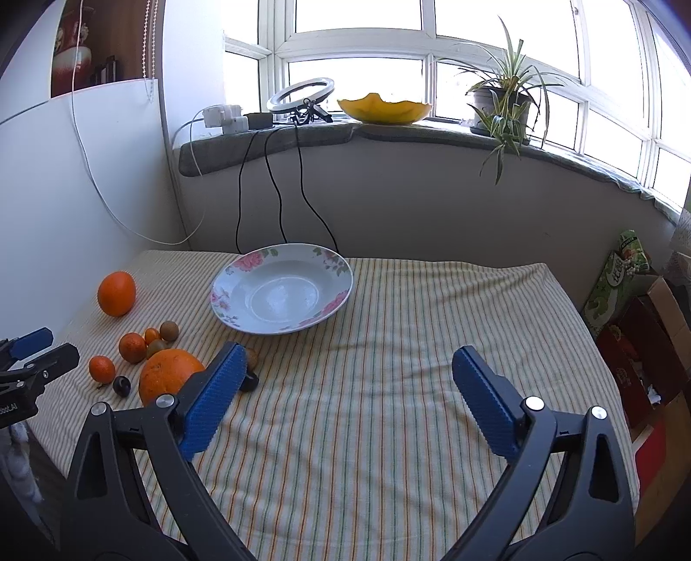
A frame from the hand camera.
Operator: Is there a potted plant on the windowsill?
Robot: Yes
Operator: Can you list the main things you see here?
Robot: Floral plate, orange fruits, small brown and black items, striped cloth, yellow bowl, potted plant, ring-shaped lamp, cables, windows, boxes, gripper arms
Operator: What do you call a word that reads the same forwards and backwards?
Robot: A palindrome
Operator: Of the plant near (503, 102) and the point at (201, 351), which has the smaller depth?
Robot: The point at (201, 351) is the nearer one.
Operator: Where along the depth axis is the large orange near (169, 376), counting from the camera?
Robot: Maybe 0.168 meters.
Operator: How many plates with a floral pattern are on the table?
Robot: One
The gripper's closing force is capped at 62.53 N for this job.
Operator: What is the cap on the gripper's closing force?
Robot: The closing force is capped at 62.53 N.
